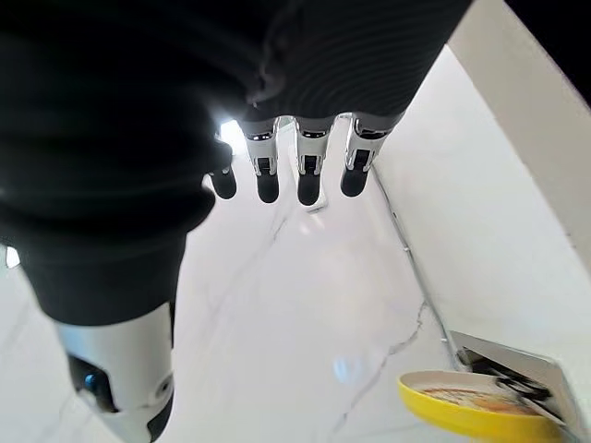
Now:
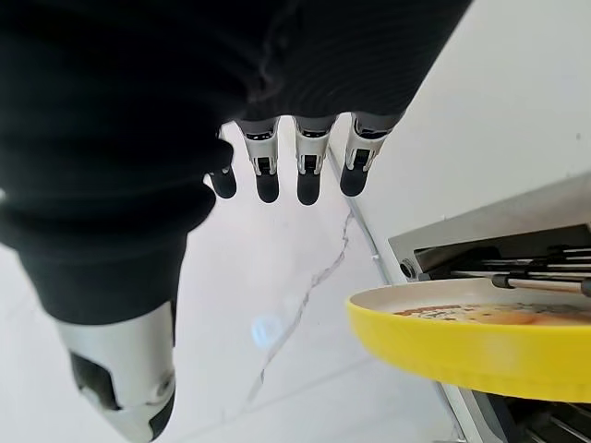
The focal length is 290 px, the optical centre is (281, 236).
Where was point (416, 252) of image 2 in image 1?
[464, 348]
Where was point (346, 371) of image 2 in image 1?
[414, 431]
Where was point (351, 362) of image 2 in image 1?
[418, 424]
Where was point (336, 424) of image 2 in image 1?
out of view
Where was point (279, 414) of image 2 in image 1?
out of view
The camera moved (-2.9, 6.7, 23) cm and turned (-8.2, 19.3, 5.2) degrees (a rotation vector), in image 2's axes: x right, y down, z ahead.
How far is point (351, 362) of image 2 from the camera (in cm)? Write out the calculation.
Match in image 1: (418, 424)
Lens distortion: small
Without the rotation = (418, 424) rotated by (8.2, -19.3, -5.2) degrees = (318, 349)
Disparity in x = 318 − 351 = -33 px
Pixels from centre = 318 − 281 = 37 px
Depth = (focal length × move right − pixels from centre × move ahead) ÷ disparity = (290 × (-2.9) − 37 × 23) ÷ (-33) = (-841 − 851) ÷ (-33) = -1692 ÷ (-33) = 51.3 cm
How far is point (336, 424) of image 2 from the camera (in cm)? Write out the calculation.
Match in image 1: out of view, so can't triangulate
Estimated depth ≈ 50.7 cm
